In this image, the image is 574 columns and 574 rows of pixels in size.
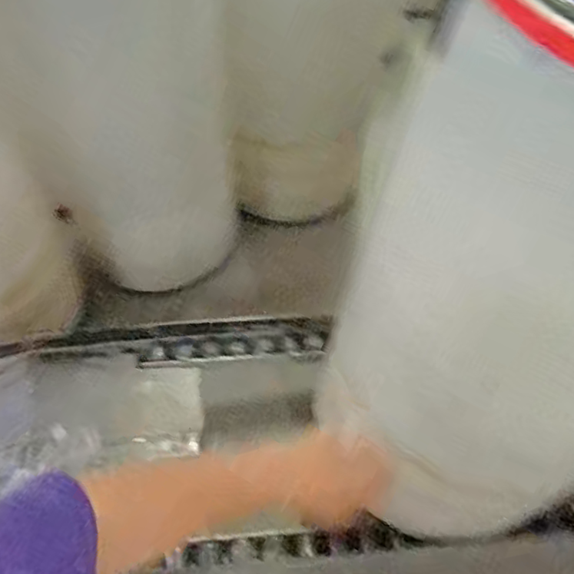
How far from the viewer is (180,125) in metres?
1.602

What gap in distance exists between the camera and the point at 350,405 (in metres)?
1.187

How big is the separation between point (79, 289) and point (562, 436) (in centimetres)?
125.6

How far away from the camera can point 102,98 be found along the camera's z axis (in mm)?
1478

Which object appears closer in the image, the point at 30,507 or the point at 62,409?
the point at 30,507

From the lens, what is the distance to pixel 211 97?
159.4cm

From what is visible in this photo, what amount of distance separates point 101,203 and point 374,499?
1.070 meters

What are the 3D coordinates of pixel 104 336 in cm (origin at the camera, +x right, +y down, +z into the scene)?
(-45.4, 12.4, 140.3)

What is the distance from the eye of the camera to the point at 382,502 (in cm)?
117.5

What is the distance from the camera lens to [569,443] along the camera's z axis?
1020 millimetres

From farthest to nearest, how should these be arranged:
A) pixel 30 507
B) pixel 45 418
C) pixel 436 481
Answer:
pixel 45 418 → pixel 436 481 → pixel 30 507

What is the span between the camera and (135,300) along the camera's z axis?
170.9 centimetres

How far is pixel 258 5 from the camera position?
4.830ft

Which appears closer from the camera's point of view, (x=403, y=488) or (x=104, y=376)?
(x=403, y=488)

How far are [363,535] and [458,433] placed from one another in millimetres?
282

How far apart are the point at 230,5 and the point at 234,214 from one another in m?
0.583

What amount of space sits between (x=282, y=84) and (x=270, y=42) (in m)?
0.120

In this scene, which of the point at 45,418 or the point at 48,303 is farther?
the point at 48,303

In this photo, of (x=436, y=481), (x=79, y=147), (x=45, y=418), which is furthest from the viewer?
(x=79, y=147)

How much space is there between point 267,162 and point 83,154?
1.741ft

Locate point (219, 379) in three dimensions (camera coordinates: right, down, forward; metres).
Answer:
(-0.164, 0.221, 1.376)

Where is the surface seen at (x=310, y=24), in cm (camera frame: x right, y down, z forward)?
(5.9, -70.3, 152.7)

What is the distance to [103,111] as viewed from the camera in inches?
58.81
